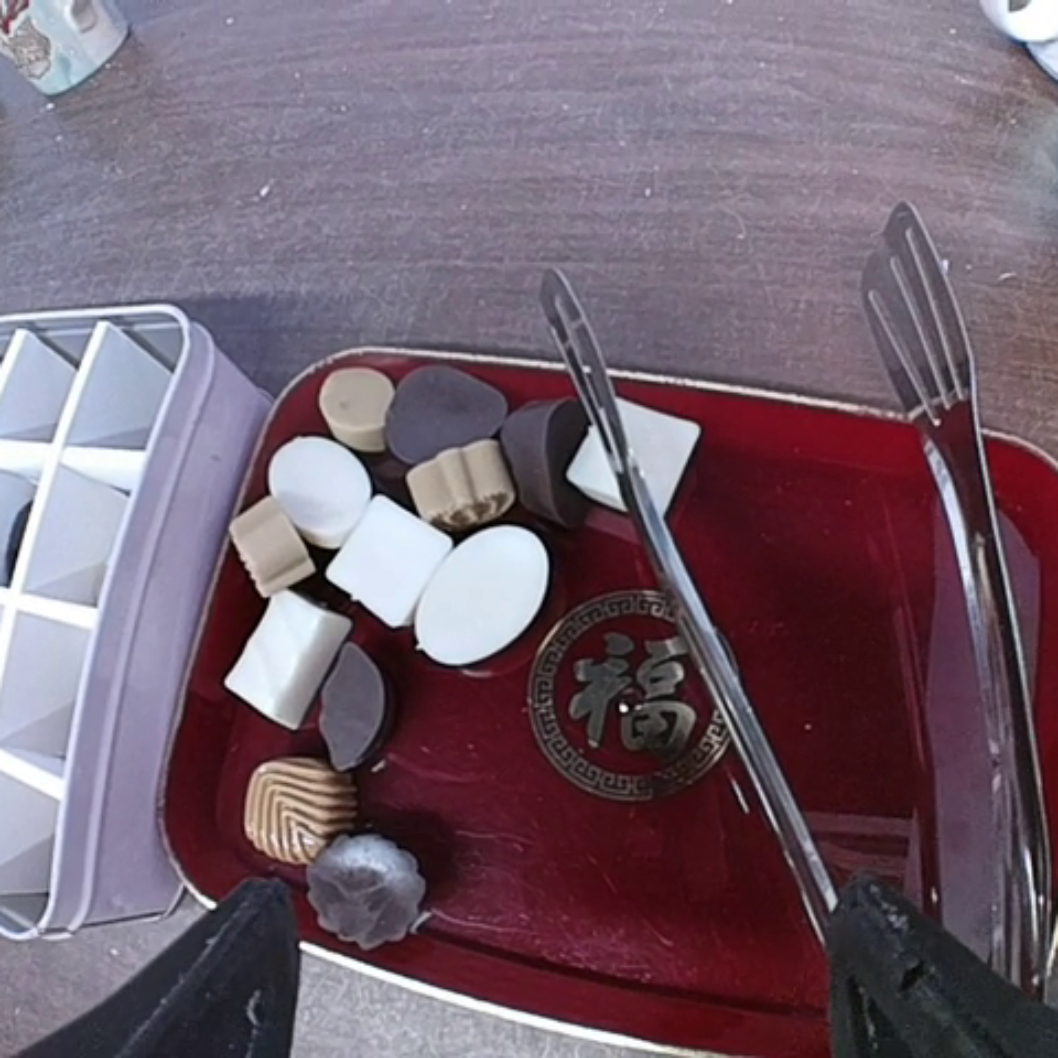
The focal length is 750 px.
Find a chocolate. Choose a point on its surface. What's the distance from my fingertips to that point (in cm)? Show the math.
Where the fingertips would meet: at (558, 924), depth ~ 9.2 cm
Chocolate: at (444, 408), depth ~ 20.4 cm
Forward = object depth - fingertip depth = 20.4 - 9.2 = 11.2 cm
Right of the fingertips ~ -3.0 cm
Down from the fingertips ~ -8.6 cm
Distance = sqrt(forward**2 + right**2 + down**2) = sqrt(11.2**2 + (-3.0)**2 + (-8.6)**2) = 14.4 cm
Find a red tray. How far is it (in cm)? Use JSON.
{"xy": [611, 893], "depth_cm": 17.4}
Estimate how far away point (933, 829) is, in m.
0.166
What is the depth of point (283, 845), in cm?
17.2
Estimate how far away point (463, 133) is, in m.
0.269
